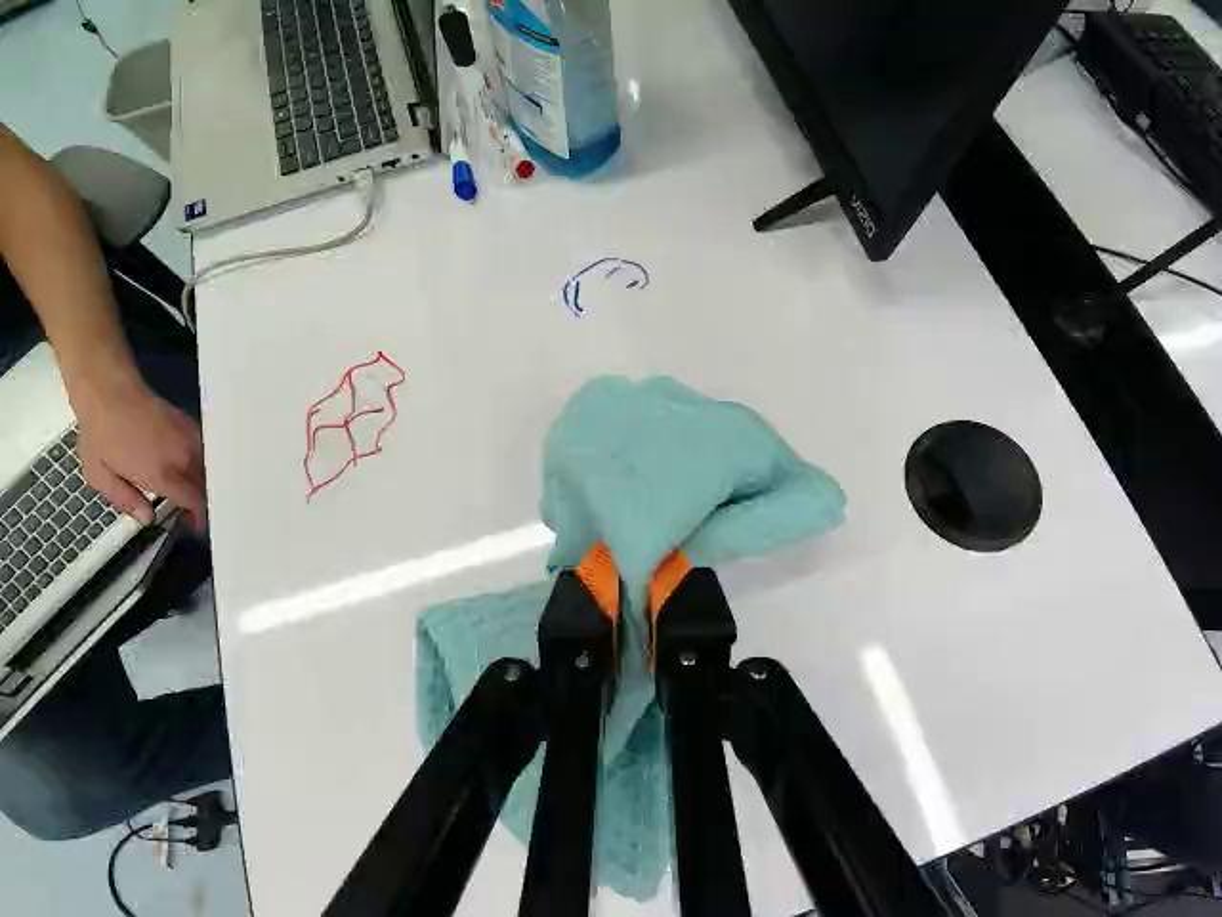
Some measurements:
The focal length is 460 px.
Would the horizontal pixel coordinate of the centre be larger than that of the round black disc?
No
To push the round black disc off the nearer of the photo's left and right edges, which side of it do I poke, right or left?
Left
